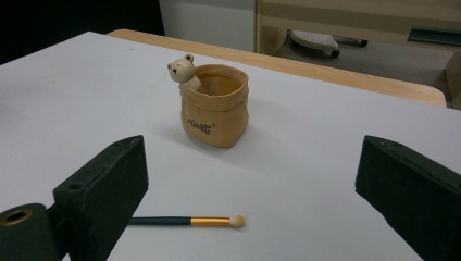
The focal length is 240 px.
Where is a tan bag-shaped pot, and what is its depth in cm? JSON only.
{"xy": [213, 107], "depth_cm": 24.5}
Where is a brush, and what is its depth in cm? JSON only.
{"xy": [196, 221], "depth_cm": 21.2}
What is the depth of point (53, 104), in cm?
37.7
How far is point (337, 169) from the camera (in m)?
0.256
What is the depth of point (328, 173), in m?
0.252
